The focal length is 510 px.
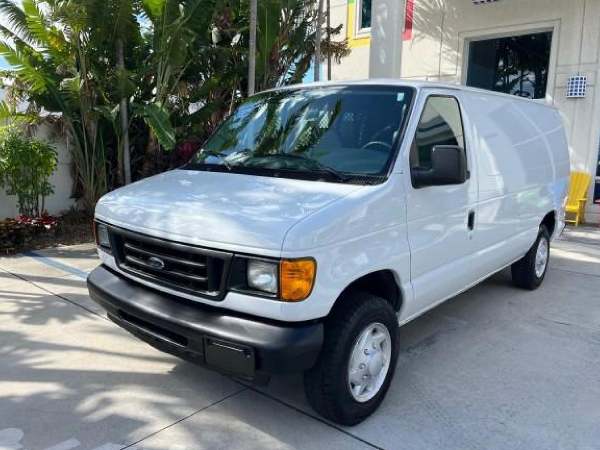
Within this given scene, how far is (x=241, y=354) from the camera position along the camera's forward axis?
8.72 feet

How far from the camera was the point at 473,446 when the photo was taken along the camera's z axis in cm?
295

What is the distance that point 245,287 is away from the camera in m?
2.75

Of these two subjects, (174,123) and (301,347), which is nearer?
(301,347)

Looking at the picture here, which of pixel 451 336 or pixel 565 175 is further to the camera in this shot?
pixel 565 175

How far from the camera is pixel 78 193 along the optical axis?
29.8ft

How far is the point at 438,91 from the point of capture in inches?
152

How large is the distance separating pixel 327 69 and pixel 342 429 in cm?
1034

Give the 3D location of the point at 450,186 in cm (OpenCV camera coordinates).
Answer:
(113, -29, 378)

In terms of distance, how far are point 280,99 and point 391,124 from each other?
1138 millimetres

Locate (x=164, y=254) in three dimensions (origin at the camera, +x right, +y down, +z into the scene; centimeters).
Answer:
(-81, 18, 306)

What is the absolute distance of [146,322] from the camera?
314cm

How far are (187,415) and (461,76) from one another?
11064 mm

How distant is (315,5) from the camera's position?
36.2ft

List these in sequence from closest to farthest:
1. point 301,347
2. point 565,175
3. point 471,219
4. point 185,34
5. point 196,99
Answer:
point 301,347 < point 471,219 < point 565,175 < point 185,34 < point 196,99

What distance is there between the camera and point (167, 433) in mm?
3036

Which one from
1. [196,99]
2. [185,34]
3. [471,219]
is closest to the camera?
[471,219]

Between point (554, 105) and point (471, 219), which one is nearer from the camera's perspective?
point (471, 219)

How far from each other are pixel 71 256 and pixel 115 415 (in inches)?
169

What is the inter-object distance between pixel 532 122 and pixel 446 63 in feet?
24.8

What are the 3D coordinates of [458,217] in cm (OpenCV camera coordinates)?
(122, -6, 389)

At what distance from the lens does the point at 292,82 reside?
10423 mm

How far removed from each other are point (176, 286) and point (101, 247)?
1.01 metres
